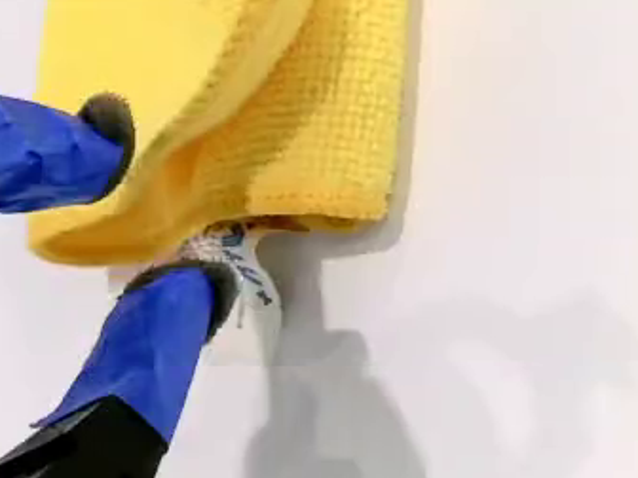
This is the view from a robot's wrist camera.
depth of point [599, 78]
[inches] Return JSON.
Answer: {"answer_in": 6.1}
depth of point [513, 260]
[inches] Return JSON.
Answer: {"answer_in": 6.4}
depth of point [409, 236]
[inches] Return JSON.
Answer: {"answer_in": 7.1}
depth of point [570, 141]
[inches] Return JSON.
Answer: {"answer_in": 6.2}
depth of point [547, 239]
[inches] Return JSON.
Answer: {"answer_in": 6.2}
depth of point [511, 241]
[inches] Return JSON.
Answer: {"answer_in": 6.4}
